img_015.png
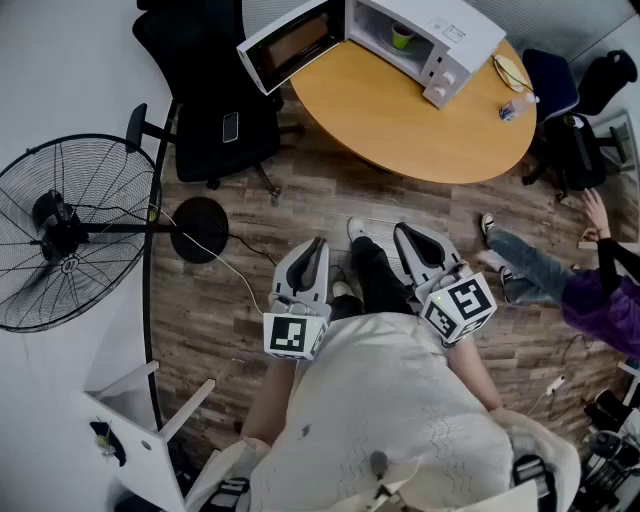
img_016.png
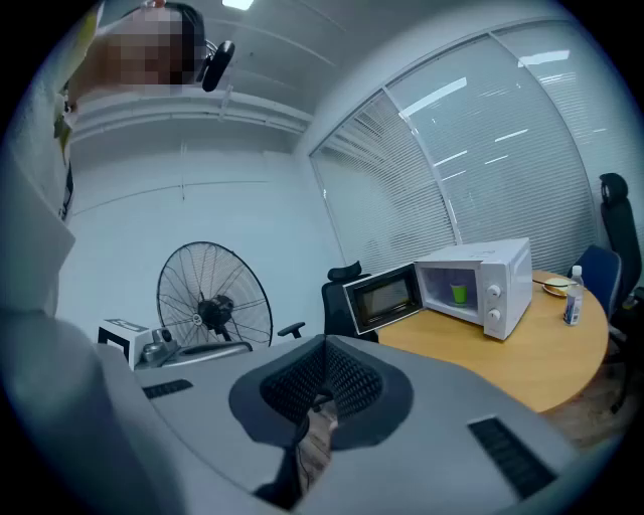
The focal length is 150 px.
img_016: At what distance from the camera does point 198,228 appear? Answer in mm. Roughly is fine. Its depth is about 1088 mm.
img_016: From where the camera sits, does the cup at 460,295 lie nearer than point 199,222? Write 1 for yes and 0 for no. 1
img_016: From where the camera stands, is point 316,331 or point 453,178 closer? Going with point 453,178.
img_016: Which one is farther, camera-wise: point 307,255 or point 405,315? Point 307,255 is farther.
